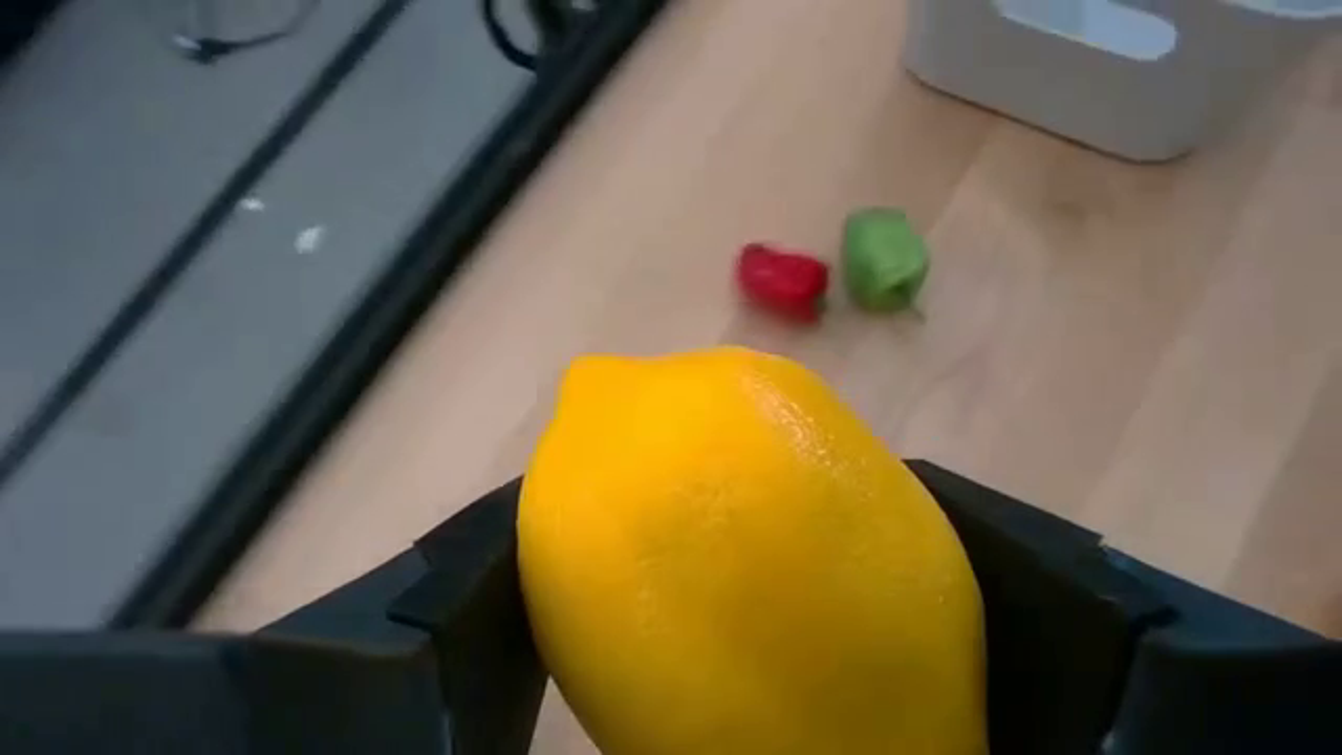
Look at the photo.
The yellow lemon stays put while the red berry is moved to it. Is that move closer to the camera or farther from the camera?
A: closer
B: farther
A: closer
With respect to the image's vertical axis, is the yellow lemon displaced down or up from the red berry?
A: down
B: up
A: down
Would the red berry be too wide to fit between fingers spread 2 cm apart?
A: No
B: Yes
B: Yes
